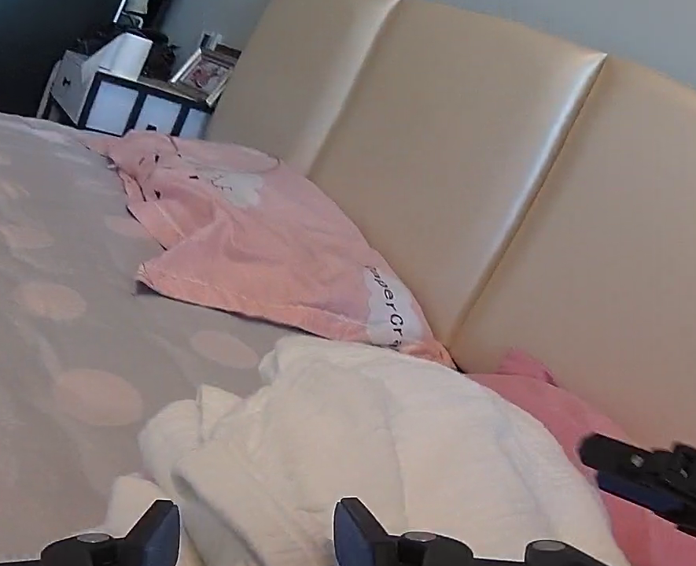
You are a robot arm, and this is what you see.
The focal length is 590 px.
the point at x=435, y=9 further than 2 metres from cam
no
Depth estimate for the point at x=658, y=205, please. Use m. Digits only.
0.640
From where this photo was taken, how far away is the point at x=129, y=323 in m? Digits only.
0.527
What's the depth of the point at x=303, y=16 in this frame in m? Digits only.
1.095
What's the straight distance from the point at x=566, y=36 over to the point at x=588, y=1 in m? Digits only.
0.077
